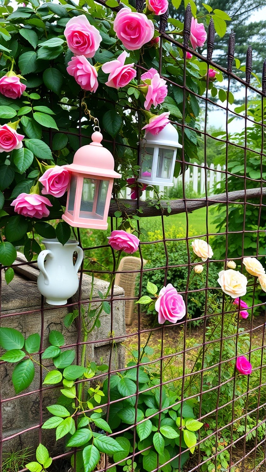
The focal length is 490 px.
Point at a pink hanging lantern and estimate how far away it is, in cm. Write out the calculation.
Pixel: (90, 185)
Endpoints: (84, 227), (99, 128)
Span in pixels = sqrt((99 - 84)^2 + (227 - 128)^2) = 100 px
Real span: about 23.2 cm
Distance from the camera = focal length * real span / span in pixels = 490 * 23.2 / 100 = 113.7 cm
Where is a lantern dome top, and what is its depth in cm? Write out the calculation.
Pixel: (94, 159)
Endpoints: (75, 154), (120, 175)
Span in pixels = sqrt((120 - 75)^2 + (175 - 154)^2) = 50 px
Real span: about 11.6 cm
Distance from the camera = focal length * real span / span in pixels = 490 * 11.6 / 50 = 113.7 cm
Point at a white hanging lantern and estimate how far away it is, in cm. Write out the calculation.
Pixel: (159, 156)
Endpoints: (152, 184), (168, 122)
Span in pixels = sqrt((168 - 152)^2 + (184 - 122)^2) = 64 px
Real span: about 17.0 cm
Distance from the camera = focal length * real span / span in pixels = 490 * 17.0 / 64 = 130.2 cm
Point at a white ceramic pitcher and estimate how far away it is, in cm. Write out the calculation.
Pixel: (58, 270)
Endpoints: (55, 304), (61, 244)
Span in pixels = sqrt((61 - 55)^2 + (304 - 244)^2) = 60 px
Real span: about 15.2 cm
Distance from the camera = focal length * real span / span in pixels = 490 * 15.2 / 60 = 124.1 cm
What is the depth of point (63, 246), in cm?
121.1
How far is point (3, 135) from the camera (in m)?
1.056
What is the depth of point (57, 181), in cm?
109.9
